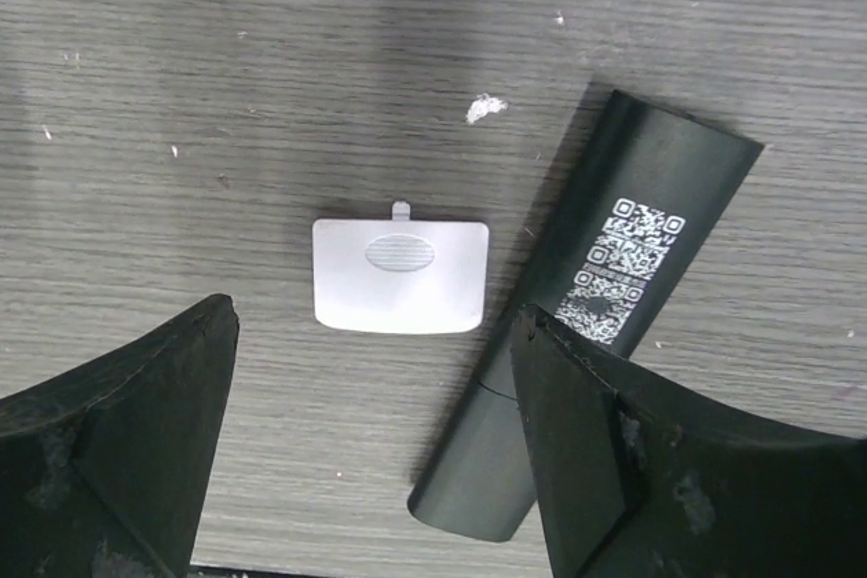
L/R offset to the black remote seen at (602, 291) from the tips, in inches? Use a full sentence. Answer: The arm's lateral step to align the jaws with the black remote seen at (602, 291) is 2.4 in right.
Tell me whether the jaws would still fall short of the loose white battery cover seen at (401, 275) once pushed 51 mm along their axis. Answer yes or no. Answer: No
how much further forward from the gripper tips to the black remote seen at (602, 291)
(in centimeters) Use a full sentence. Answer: Looking down the gripper's axis, the fingertips are behind the black remote seen at (602, 291) by 1.0 cm.
